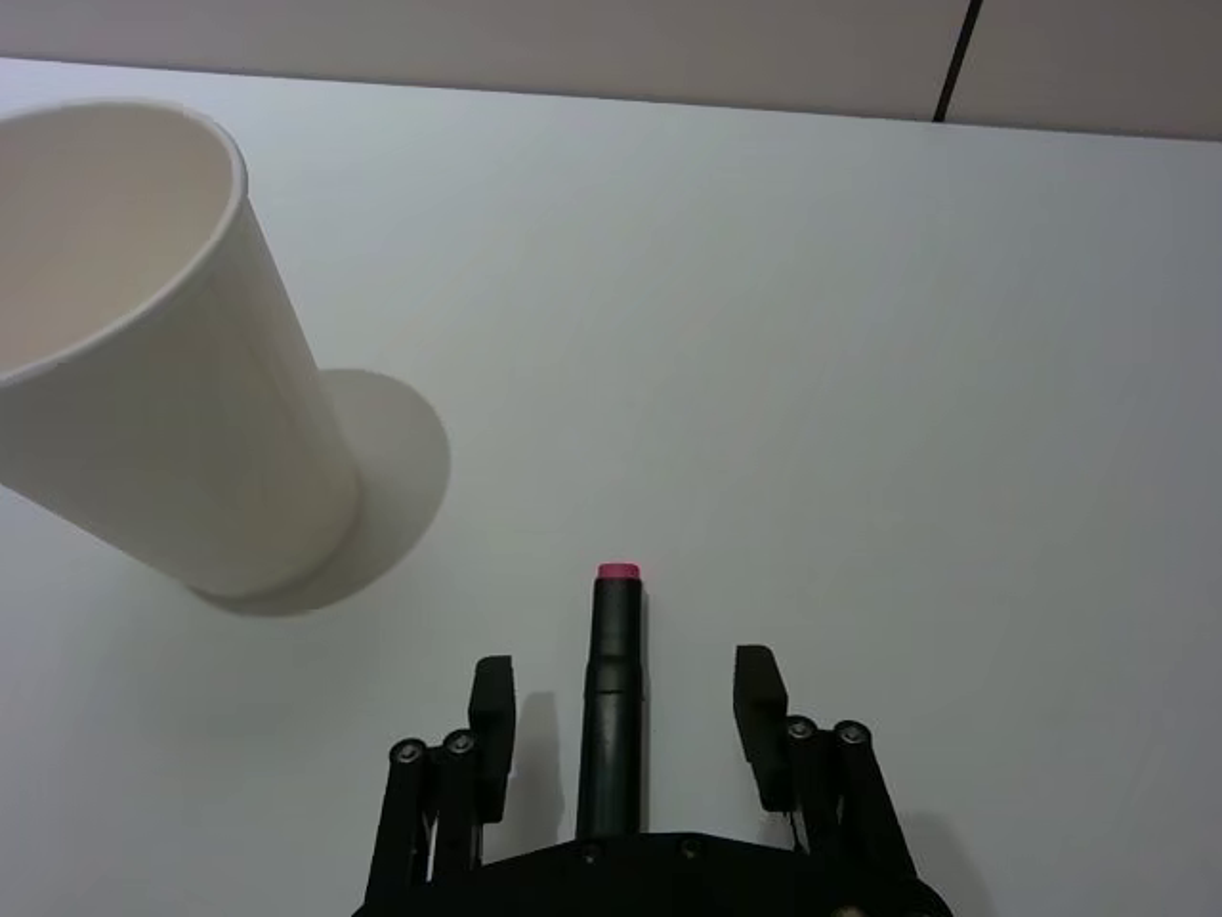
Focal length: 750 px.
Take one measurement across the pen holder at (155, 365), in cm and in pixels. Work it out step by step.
Physical size ≈ 12.0 cm
Edge pixels: (180, 107), (180, 579)
Size in pixels = 579 − 107 = 472 px
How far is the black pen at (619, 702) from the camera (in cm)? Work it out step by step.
Physical size ≈ 1.5 cm
Edge pixels: (585, 700), (644, 704)
Size in pixels = √((644 − 585)² + (704 − 700)²) = 59 px
Depth = focal length × physical size / size in pixels = 750 × 1.5 / 59 = 19.1 cm
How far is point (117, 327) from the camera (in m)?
0.131
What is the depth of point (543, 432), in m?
0.258
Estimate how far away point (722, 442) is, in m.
0.252
